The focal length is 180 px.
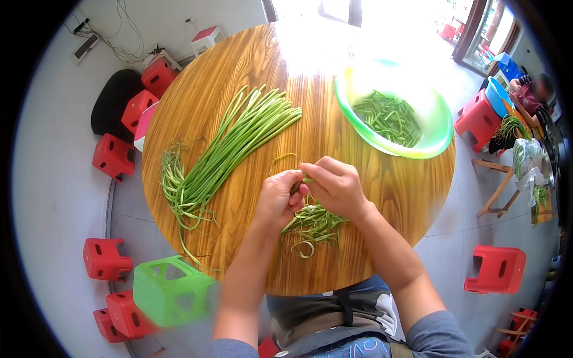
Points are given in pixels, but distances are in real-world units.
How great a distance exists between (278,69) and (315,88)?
15.2 cm

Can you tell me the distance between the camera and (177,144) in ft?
1.532

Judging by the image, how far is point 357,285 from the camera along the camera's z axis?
1.516ft

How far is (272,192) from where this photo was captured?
281 millimetres

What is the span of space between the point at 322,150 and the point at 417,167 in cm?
23.8

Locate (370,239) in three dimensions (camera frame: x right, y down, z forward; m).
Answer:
(0.132, 0.091, 0.277)

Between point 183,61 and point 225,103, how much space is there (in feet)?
7.126

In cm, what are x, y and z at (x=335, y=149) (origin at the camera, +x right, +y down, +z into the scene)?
(9.8, -7.8, 39.8)

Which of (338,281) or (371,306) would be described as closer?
(338,281)

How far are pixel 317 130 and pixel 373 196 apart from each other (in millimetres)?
198

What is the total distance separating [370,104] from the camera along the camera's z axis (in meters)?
0.414

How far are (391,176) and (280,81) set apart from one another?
0.401 metres

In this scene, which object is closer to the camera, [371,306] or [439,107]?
[439,107]

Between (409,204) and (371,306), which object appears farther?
(371,306)

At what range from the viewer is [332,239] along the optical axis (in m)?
0.341

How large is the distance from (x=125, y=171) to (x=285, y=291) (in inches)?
65.51

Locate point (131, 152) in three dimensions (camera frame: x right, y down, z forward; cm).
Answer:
(-133.0, -27.0, 107.0)

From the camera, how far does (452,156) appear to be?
357 mm

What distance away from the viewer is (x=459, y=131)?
1.091 metres

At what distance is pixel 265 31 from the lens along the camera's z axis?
603mm

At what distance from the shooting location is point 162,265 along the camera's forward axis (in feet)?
2.751
